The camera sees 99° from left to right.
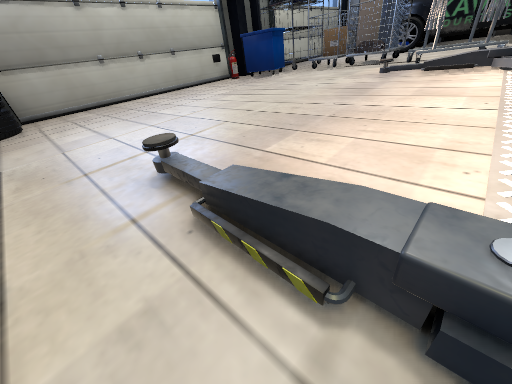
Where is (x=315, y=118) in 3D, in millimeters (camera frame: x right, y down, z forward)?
(370, -457, 1361)

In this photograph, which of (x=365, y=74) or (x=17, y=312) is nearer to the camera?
(x=17, y=312)

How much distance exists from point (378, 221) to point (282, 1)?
522.9cm

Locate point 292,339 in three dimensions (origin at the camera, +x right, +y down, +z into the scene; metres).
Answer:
(0.058, 0.232, 0.345)

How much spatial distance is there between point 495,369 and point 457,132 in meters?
1.00

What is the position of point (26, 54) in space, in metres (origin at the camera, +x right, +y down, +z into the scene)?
(-2.751, -1.648, 2.623)

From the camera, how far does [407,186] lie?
25.38 inches

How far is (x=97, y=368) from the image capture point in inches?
13.60

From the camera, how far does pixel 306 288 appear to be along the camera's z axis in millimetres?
363

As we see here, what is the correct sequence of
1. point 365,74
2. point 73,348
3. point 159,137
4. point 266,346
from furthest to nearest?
point 365,74 → point 159,137 → point 73,348 → point 266,346

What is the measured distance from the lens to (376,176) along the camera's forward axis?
28.03 inches

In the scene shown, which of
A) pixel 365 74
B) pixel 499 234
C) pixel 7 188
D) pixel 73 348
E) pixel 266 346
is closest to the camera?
pixel 499 234

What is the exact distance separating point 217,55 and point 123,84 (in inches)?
76.74

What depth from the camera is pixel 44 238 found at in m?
0.66

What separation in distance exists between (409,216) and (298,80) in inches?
123.74

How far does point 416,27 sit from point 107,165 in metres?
5.91

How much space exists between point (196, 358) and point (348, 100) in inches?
70.94

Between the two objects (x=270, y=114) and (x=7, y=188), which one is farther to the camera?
(x=270, y=114)

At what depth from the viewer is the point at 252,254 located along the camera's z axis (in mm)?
451

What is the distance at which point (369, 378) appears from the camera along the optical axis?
0.963 feet

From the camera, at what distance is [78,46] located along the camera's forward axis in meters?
2.93

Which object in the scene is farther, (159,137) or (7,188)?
(7,188)

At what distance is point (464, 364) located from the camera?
0.26 m
